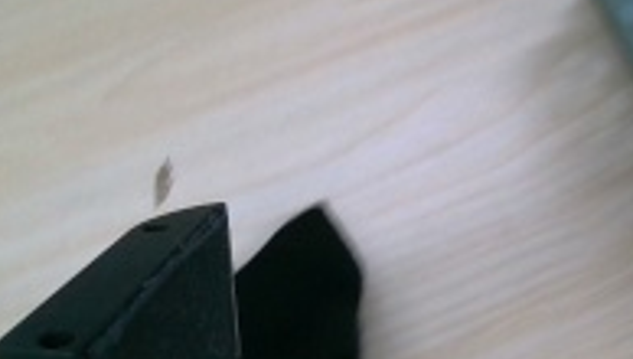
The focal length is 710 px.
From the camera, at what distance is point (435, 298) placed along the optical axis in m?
0.24

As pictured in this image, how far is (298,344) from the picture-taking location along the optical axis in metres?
0.24

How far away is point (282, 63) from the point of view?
27.5 cm

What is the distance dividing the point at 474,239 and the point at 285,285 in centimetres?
6.7

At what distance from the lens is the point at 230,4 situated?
28.6cm

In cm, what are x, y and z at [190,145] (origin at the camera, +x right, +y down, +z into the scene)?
(-4.3, -1.1, 26.8)

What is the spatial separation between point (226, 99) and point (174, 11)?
4.2cm

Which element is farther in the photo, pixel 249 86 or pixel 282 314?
pixel 249 86

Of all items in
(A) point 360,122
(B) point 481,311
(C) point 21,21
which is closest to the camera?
(B) point 481,311

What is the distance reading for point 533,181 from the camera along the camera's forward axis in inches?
9.71

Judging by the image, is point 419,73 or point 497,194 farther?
point 419,73

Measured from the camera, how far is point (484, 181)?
0.817ft

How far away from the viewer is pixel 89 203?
26.5cm

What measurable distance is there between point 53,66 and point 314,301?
131mm

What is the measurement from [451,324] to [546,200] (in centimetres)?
5.6

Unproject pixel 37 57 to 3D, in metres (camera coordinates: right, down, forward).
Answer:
(-0.099, -0.043, 0.288)

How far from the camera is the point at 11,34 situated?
0.29 metres

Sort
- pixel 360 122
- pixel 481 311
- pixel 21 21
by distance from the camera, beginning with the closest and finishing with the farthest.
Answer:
1. pixel 481 311
2. pixel 360 122
3. pixel 21 21

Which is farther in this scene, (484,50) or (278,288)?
(484,50)

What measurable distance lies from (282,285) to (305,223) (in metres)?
0.02

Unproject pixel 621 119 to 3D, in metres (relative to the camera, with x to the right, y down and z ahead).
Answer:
(0.113, -0.023, 0.250)

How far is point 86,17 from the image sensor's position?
29.2 cm
